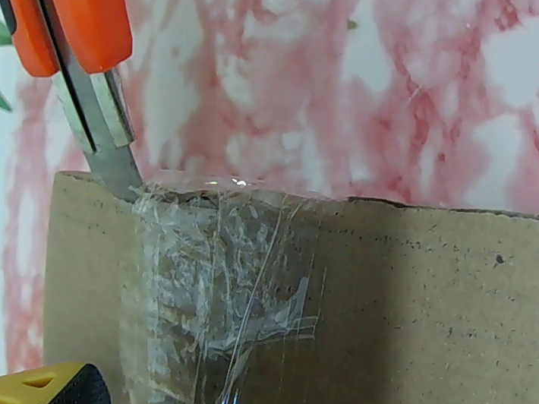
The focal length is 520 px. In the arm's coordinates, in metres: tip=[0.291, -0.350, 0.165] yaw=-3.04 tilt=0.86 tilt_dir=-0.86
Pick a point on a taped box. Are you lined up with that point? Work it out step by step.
Taped box: pixel (307, 364)
Spot straight below the gripper: (320, 375)
Error right in the picture ≈ -0.003 m
Error up in the picture ≈ 0.002 m
Picture right, in the arm's axes = (cos(yaw), sin(yaw)) = (cos(-3.04), sin(-3.04)) = (-0.995, -0.101)
Picture up, in the arm's axes = (-sin(yaw), cos(yaw)) = (0.101, -0.995)
Move = error right * picture right + error up * picture up = -0.003 * (-0.995, -0.101) + 0.002 * (0.101, -0.995) = (0.003, -0.002) m
New position = tip + move = (0.291, -0.350) + (0.003, -0.002) = (0.294, -0.352) m
Length of the move = sqrt(0.003^2 + (-0.002)^2) = 0.004 m
Lined up (within 0.02 m)? 0.004 < 0.02, so yes
